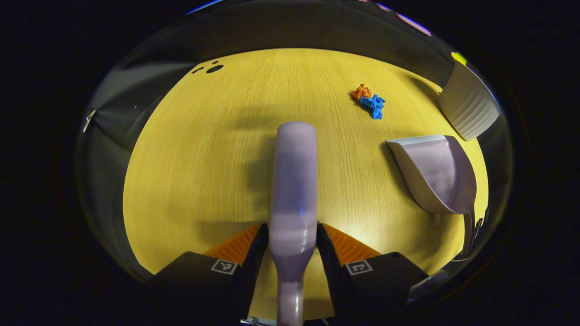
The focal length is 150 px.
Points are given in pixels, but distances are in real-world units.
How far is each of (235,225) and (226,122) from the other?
0.535ft

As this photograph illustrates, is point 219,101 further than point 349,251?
Yes

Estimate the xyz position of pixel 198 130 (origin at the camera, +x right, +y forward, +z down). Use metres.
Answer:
(-0.146, 0.193, -0.064)

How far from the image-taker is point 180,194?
155 millimetres

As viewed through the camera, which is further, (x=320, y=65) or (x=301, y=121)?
(x=320, y=65)

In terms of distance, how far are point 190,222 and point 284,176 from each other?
0.15 metres

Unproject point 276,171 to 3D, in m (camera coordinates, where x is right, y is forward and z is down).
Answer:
(-0.011, 0.123, 0.006)

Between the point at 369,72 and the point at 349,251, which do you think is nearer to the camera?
the point at 349,251

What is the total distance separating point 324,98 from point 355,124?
7.1 cm

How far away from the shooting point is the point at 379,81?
0.24m

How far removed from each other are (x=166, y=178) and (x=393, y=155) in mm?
343

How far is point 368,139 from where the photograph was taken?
0.18 metres

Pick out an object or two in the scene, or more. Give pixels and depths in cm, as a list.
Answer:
- desktop (204, 158): 17.4 cm

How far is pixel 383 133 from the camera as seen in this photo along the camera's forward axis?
18.6cm

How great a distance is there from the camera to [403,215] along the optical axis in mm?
140

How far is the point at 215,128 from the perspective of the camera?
7.55 inches

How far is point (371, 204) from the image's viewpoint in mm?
149

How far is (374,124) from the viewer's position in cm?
19.2
